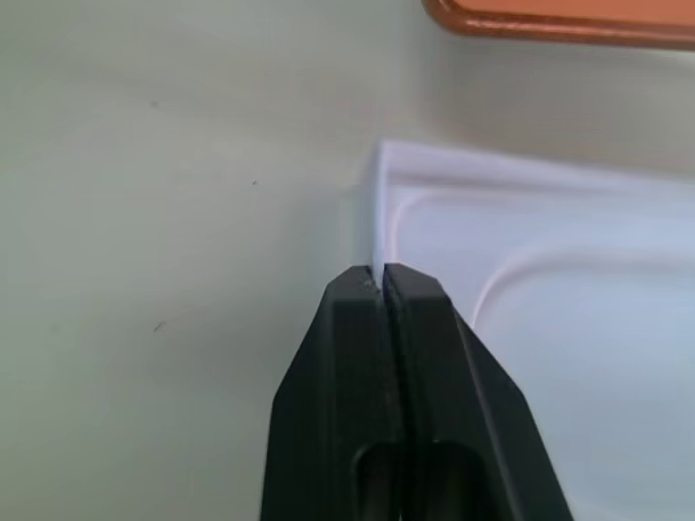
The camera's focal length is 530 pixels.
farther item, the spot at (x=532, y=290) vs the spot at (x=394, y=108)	spot at (x=394, y=108)
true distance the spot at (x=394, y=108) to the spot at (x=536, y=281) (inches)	2.4
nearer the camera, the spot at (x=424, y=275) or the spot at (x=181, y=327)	spot at (x=424, y=275)
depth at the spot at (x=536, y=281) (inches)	4.7
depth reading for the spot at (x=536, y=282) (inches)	4.7
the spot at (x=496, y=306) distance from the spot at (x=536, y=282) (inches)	0.5
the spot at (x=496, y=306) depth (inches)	4.5
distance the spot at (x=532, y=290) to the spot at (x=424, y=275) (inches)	1.7
